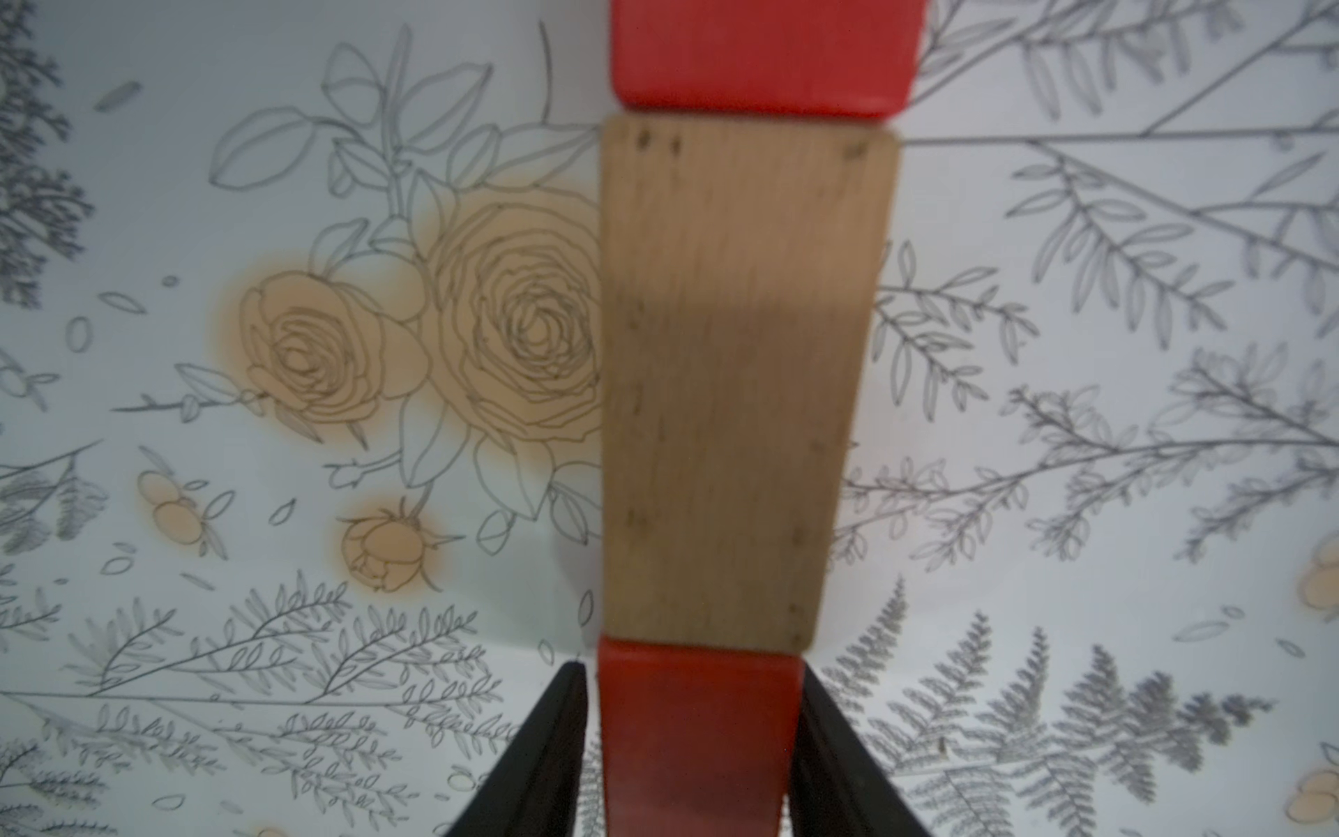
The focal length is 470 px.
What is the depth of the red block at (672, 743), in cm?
7.0
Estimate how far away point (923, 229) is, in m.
0.07
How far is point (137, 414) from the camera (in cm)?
9.1
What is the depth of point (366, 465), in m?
0.09
